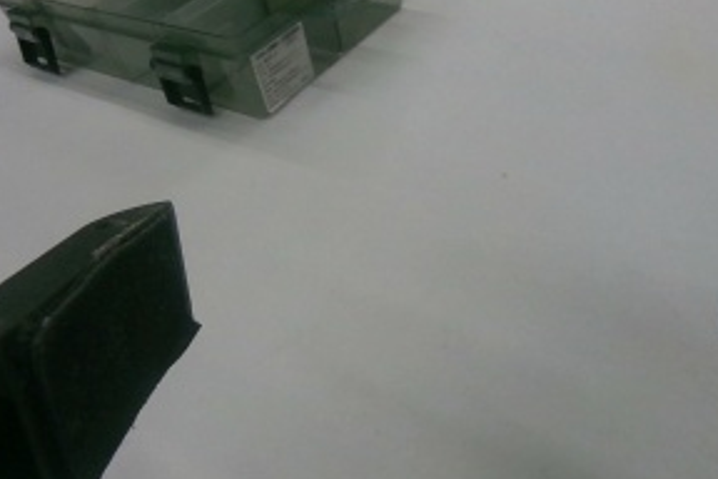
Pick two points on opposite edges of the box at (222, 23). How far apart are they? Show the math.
Actual size ~ 20.3 cm
Edge pixels: (8, 23), (382, 23)
Size in pixels = 382 - 8 = 374 px
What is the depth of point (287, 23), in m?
0.244
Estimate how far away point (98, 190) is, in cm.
22.9
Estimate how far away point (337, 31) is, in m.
0.280
